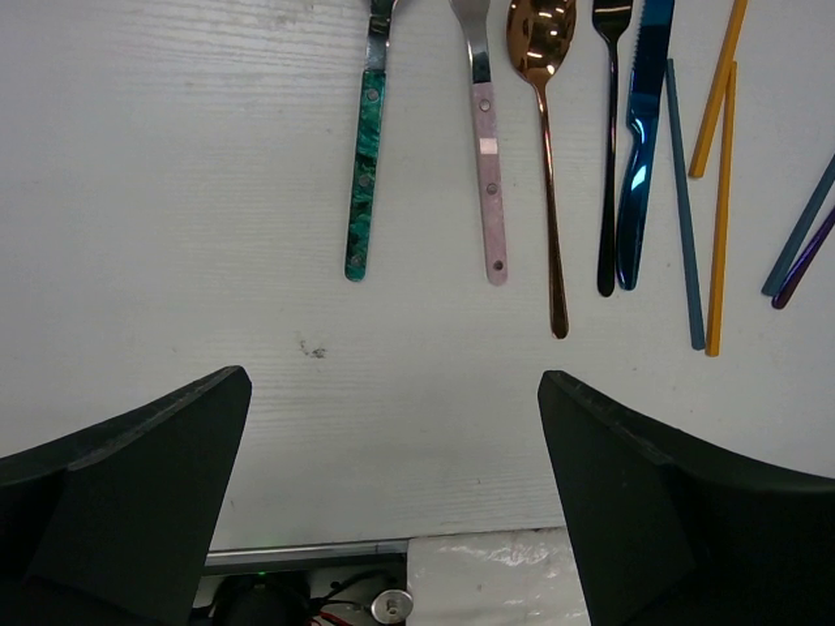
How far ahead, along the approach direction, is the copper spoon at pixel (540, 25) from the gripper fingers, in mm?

About 206mm along the axis.

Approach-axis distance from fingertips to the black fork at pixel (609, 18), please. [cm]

Looks like 23cm.

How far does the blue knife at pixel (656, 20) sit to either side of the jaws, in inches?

6in right or so.

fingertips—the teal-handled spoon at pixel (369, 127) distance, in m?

0.18m.

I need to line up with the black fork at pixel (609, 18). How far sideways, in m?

I'd say 0.12m right.

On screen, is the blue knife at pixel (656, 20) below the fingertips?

No.

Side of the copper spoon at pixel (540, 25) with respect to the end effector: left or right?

Right, as far as I can tell.

